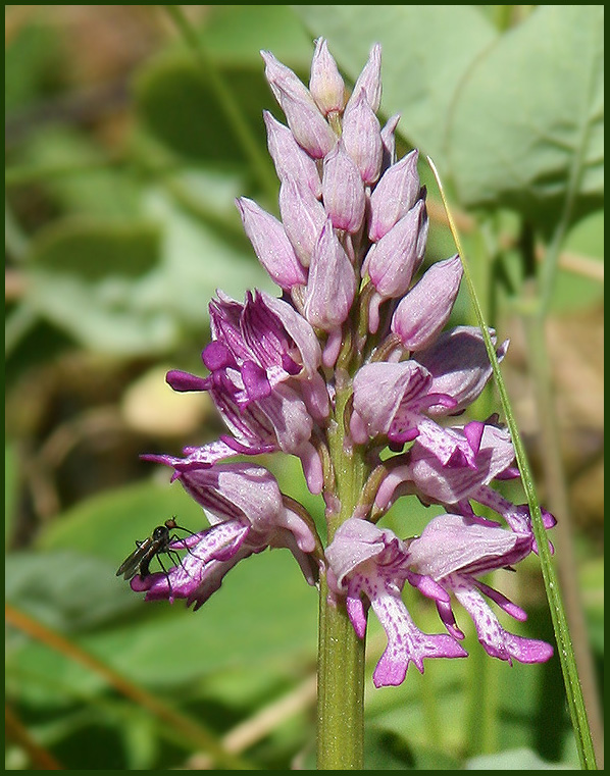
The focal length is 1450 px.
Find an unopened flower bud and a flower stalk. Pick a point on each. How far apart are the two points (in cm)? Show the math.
Unopened flower bud: at (329, 282), depth: about 15.3 cm
Flower stalk: at (351, 411), depth: about 15.6 cm
Offset across the image: about 1.4 cm
Depth offset = 15.6 - 15.3 = 0.3 cm
Distance = sqrt(offset across the image^2 + depth offset^2) = sqrt(1.4^2 + 0.3^2) = 1.4 cm
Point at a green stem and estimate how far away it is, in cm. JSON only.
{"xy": [540, 529], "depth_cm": 15.0}
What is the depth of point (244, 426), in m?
0.159
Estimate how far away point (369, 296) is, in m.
0.161
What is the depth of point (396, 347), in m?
0.159
